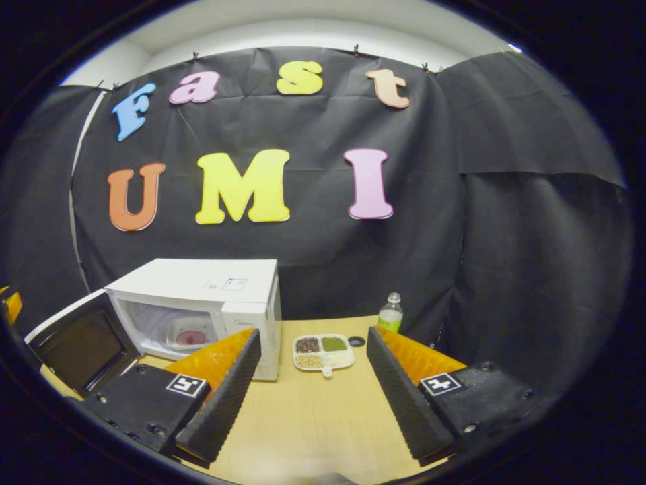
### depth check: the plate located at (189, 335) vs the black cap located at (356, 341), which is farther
The black cap, it's more distant.

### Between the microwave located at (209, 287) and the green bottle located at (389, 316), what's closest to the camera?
Pretty sure it's the microwave.

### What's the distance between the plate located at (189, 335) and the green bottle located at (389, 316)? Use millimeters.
Close to 529 mm.

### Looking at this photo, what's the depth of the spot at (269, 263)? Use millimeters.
Somewhere near 594 mm.

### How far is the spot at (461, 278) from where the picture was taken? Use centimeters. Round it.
80 cm or so.

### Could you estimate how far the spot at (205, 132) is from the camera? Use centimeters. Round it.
I'd estimate 64 cm.

